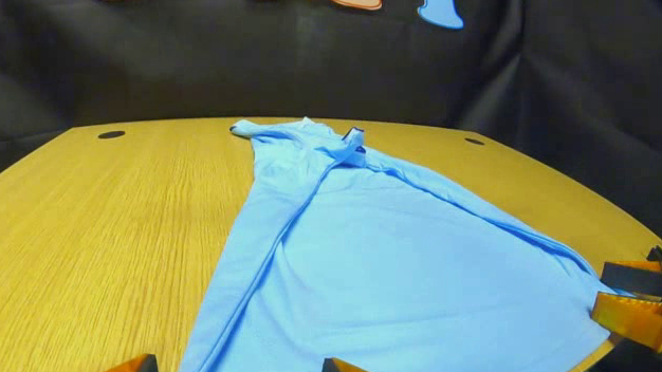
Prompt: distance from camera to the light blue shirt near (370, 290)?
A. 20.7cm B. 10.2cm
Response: A. 20.7cm

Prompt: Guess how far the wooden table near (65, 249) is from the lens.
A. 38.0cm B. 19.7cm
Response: B. 19.7cm

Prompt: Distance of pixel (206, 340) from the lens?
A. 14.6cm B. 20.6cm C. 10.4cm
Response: A. 14.6cm

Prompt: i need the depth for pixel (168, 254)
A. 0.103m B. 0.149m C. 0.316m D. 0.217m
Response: D. 0.217m

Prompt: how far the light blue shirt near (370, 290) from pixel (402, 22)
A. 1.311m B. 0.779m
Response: B. 0.779m

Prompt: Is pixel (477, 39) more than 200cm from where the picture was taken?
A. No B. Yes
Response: A. No

